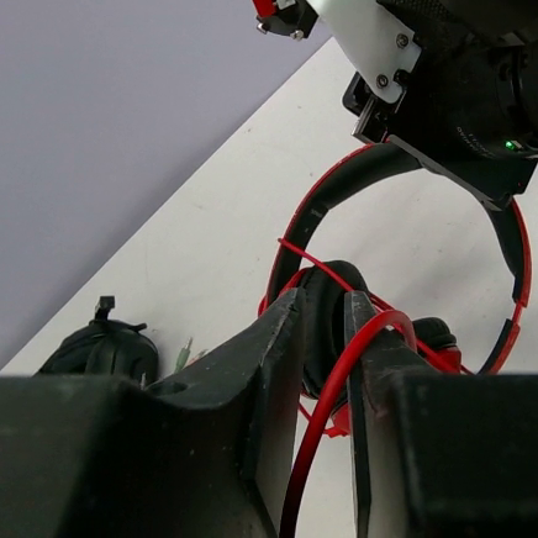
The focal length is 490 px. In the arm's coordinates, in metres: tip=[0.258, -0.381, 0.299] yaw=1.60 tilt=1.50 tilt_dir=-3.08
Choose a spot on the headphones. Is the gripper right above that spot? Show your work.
Headphones: pixel (370, 164)
Spot straight below the gripper: (475, 468)
Error right in the image ≈ -0.015 m
Error up in the image ≈ 0.152 m
Image right, in the arm's axes = (cos(yaw), sin(yaw)) = (cos(1.60), sin(1.60)) = (-0.029, 1.000)
Image up, in the arm's axes = (-sin(yaw), cos(yaw)) = (-1.000, -0.029)
Move = error right · image right + error up · image up = -0.015 · (-0.029, 1.000) + 0.152 · (-1.000, -0.029) = (-0.152, -0.019) m
New position = tip + move = (0.258, -0.381) + (-0.152, -0.019) = (0.106, -0.400) m
Distance to move = √((-0.152)² + (-0.019)²) = 0.153 m
Lined up (within 0.02 m)? 0.153 ≥ 0.02, so no
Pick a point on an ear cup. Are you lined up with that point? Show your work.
Ear cup: pixel (323, 321)
Spot straight below the gripper: (475, 468)
Error right in the image ≈ -0.056 m
Error up in the image ≈ 0.059 m
Image right, in the arm's axes = (cos(yaw), sin(yaw)) = (cos(1.60), sin(1.60)) = (-0.029, 1.000)
Image up, in the arm's axes = (-sin(yaw), cos(yaw)) = (-1.000, -0.029)
Move = error right · image right + error up · image up = -0.056 · (-0.029, 1.000) + 0.059 · (-1.000, -0.029) = (-0.057, -0.058) m
New position = tip + move = (0.258, -0.381) + (-0.057, -0.058) = (0.201, -0.439) m
Distance to move = √((-0.057)² + (-0.058)²) = 0.081 m
Lined up (within 0.02 m)? 0.081 ≥ 0.02, so no
